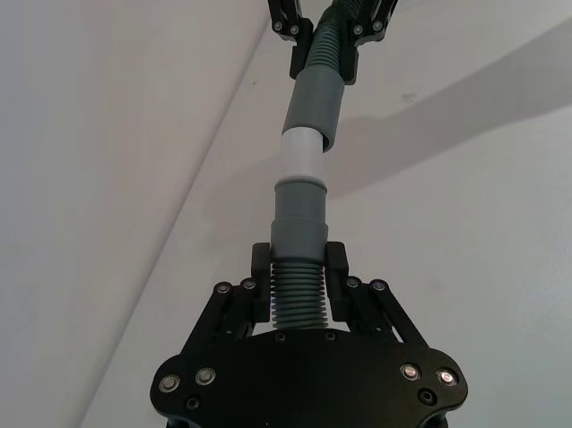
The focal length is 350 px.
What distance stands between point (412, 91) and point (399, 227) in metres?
0.193

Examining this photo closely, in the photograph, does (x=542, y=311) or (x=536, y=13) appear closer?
(x=542, y=311)

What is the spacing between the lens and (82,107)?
1.049 feet

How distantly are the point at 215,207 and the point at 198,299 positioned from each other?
0.385 ft

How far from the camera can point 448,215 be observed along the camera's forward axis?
0.962 ft

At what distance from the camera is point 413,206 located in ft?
1.017

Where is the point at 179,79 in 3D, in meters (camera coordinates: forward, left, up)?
(0.447, 0.135, 0.172)

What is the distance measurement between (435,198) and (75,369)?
0.343m

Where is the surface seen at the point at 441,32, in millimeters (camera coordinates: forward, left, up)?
(460, -204, 238)

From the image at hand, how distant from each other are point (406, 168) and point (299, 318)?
0.800 feet

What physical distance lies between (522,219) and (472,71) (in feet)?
0.682

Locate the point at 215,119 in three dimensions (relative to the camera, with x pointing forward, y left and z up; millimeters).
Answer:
(512, 102, 137)

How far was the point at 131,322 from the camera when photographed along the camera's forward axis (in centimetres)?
34.2

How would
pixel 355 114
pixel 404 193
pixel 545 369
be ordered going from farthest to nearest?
pixel 355 114, pixel 404 193, pixel 545 369

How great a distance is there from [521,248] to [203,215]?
12.21 inches

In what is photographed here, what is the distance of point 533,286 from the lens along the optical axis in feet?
0.781

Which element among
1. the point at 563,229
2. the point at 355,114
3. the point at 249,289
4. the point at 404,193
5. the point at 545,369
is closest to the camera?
the point at 249,289

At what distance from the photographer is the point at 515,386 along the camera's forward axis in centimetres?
20.6

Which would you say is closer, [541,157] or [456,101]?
[541,157]

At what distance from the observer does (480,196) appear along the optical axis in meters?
0.295

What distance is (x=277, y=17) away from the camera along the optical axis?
0.186 metres

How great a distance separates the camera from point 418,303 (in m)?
0.256
